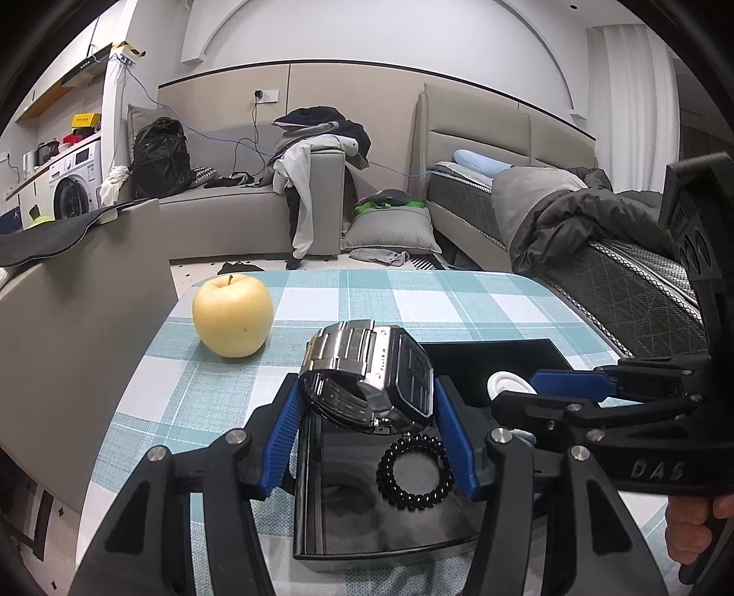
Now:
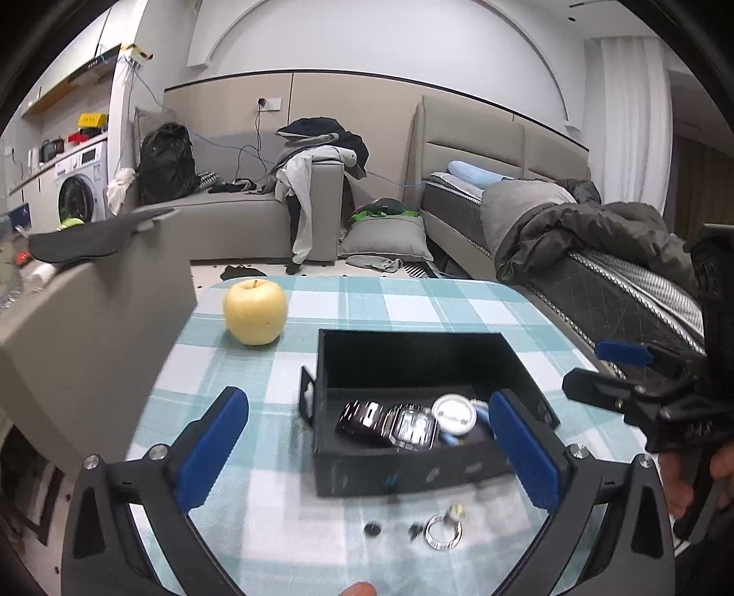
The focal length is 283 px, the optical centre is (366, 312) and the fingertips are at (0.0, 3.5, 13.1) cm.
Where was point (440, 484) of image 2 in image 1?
[455, 553]
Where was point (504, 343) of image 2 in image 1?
[554, 352]
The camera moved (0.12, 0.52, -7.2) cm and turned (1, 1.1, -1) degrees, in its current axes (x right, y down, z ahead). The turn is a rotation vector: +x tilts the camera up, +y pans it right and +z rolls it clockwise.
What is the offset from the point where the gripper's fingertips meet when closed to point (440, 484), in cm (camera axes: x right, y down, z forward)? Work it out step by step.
In image 1: (455, 553)
Lens distortion: too large to triangulate
Depth by eye ≈ 17.7 cm
Right of the camera ≈ 5.5 cm
Down from the camera ≈ 12.8 cm
Offset = (right, down, depth) - fingertips = (5.5, 12.8, 17.7) - (0.0, 3.5, 13.1) = (5.5, 9.3, 4.6) cm
If I closed now, would that point be between the fingertips? no
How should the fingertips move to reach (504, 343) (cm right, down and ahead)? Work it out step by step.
In image 1: (554, 352)
Lens distortion: too large to triangulate
Depth by eye ≈ 24.3 cm
Right of the camera ≈ 13.0 cm
Down from the camera ≈ 2.9 cm
Offset = (right, down, depth) - fingertips = (13.0, 2.9, 24.3) - (0.0, 3.5, 13.1) = (13.0, -0.6, 11.2) cm
If I closed now, would that point be between the fingertips? no
